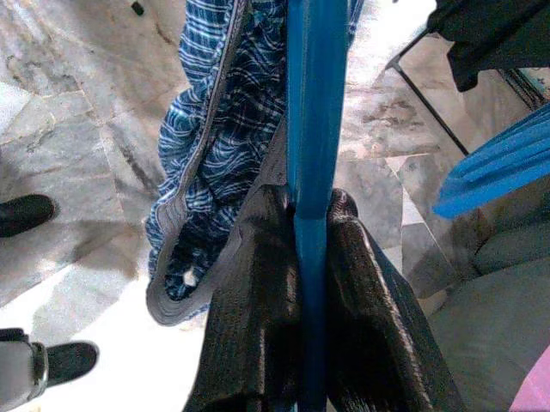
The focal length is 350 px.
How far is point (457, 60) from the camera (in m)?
0.819
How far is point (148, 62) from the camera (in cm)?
95.1
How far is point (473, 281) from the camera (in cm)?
93.5
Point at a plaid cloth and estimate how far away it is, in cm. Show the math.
Location: (249, 112)
Edges: (160, 136), (263, 157)
Apparent size = √((263 - 160)² + (157 - 136)²) = 105 px
True size ≈ 5.4 cm
Depth = focal length × true size / apparent size = 350 × 5.4 / 105 = 18.0 cm
